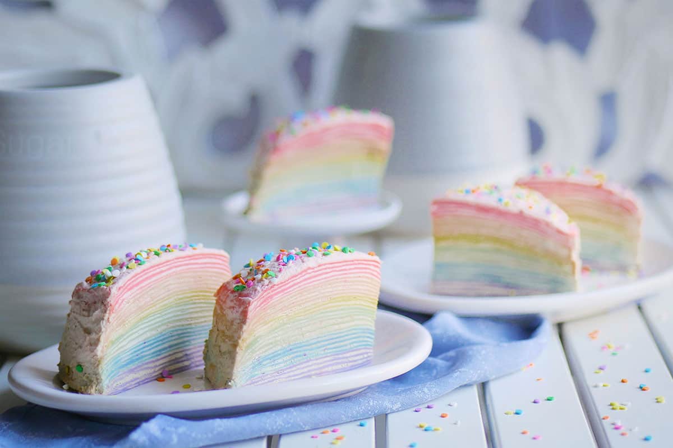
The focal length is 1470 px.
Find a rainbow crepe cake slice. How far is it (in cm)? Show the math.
Pixel: (294, 316)
Opposite edges: (205, 358), (379, 277)
Apparent span = √((379 − 205)² + (358 − 277)²) = 192 px
Real span ≈ 10.0 cm
Depth = focal length × real span ÷ apparent span = 1470 × 10.0 ÷ 192 = 76.6 cm
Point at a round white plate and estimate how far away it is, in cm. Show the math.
Pixel: (227, 401)
Opposite edges: (19, 394), (429, 351)
Apparent span = √((429 − 19)² + (394 − 351)²) = 412 px
Real span ≈ 20.8 cm
Depth = focal length × real span ÷ apparent span = 1470 × 20.8 ÷ 412 = 74.2 cm
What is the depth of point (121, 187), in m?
0.84
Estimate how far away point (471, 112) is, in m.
1.10
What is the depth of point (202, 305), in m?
0.80
